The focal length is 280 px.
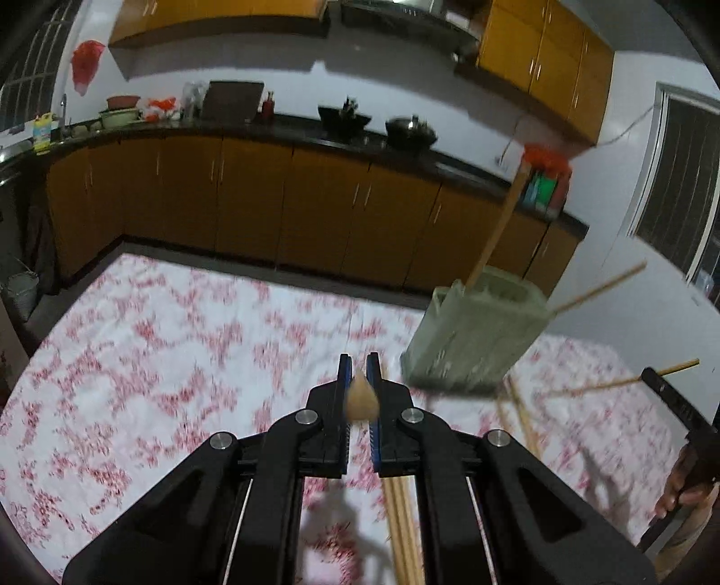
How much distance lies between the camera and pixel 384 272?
1.592 meters

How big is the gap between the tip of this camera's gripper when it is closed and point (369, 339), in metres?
0.232

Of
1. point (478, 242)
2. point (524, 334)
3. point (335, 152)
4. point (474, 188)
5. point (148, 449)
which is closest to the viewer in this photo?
point (148, 449)

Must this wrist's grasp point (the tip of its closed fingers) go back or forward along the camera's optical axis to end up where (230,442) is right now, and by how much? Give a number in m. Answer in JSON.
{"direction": "back", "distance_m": 0.072}

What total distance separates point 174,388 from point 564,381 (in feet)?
1.930

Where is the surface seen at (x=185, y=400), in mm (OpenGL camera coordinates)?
(-166, -103, -213)

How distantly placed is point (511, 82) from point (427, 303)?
1.527 metres

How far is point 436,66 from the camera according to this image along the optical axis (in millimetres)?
1359

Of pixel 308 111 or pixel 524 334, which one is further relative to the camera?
pixel 308 111

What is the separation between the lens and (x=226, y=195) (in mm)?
1279

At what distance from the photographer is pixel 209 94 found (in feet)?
4.313

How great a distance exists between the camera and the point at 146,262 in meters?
0.351

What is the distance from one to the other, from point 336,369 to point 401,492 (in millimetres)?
155

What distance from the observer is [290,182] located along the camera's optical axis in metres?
1.274

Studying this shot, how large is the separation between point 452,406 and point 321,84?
1.898 metres

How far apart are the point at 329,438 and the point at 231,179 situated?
4.823 feet

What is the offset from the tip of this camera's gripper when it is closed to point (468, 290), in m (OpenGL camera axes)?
(0.095, 0.036, -0.099)

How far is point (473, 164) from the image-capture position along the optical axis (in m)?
1.756

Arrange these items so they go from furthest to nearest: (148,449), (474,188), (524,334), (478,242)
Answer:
(478,242) > (474,188) > (524,334) > (148,449)

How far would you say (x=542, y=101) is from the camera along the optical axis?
1.151 metres

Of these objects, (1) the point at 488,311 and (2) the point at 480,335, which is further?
(2) the point at 480,335

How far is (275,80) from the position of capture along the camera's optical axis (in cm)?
137.8

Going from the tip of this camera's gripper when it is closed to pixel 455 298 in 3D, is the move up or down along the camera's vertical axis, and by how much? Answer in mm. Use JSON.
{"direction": "up", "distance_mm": 30}

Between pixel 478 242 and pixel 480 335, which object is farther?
pixel 478 242

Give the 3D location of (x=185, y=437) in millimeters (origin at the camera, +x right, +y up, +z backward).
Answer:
(-153, -127, -185)

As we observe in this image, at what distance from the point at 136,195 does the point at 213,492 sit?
6.086 feet

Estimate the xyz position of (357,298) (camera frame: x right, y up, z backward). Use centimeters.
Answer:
(-0.9, -3.4, -153.5)
